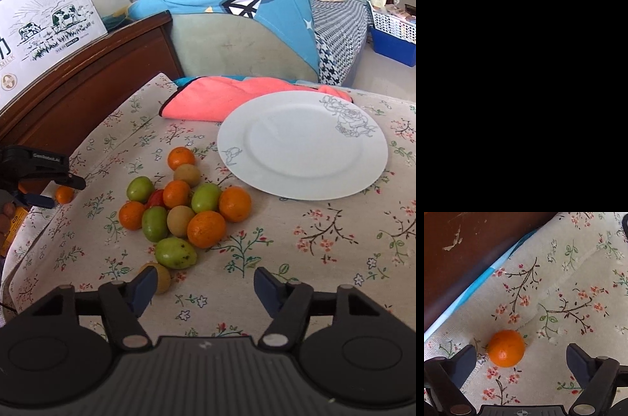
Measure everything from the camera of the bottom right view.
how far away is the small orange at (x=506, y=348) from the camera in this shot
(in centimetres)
Measured from the camera, the small orange at (x=506, y=348) is 15.4cm away.
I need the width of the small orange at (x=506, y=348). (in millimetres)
The small orange at (x=506, y=348) measures 31mm across.
